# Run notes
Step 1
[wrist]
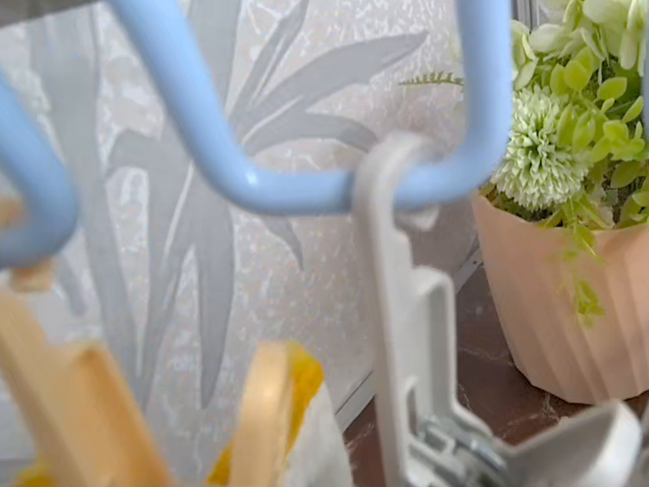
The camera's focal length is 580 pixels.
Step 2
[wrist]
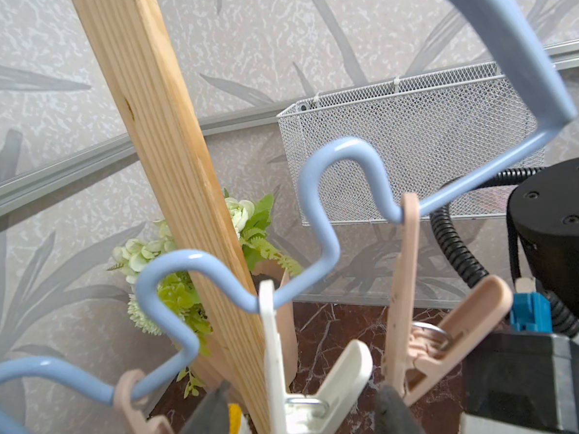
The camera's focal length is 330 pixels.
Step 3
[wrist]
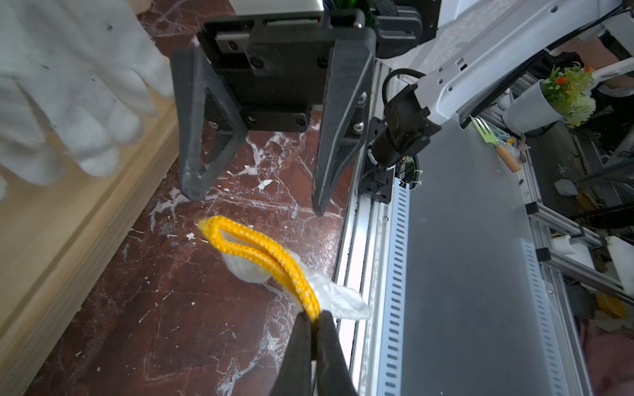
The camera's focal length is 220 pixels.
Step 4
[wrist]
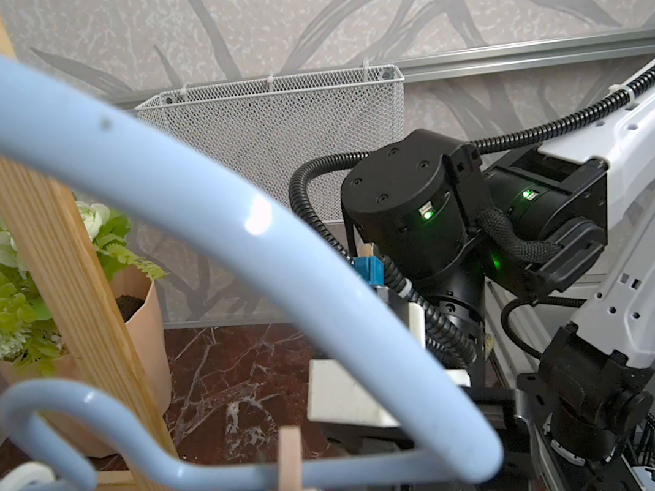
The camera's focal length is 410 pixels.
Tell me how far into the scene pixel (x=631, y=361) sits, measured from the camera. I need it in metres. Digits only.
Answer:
0.398
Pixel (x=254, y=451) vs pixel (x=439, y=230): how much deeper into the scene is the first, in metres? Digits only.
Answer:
0.290
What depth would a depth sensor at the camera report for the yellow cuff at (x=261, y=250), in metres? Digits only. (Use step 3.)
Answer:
0.097
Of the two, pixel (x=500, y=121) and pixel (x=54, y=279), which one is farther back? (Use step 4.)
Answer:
pixel (x=500, y=121)
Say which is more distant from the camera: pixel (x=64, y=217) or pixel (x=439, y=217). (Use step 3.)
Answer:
pixel (x=439, y=217)
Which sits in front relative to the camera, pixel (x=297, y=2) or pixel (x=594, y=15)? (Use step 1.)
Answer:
pixel (x=594, y=15)
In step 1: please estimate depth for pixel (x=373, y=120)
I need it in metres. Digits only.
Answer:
0.533
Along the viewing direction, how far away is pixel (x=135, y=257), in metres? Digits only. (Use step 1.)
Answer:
0.408
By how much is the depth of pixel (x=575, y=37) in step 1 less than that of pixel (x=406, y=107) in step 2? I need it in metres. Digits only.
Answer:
0.217
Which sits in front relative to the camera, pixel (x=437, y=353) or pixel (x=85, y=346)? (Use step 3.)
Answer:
pixel (x=85, y=346)
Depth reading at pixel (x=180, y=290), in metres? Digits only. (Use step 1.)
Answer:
0.434
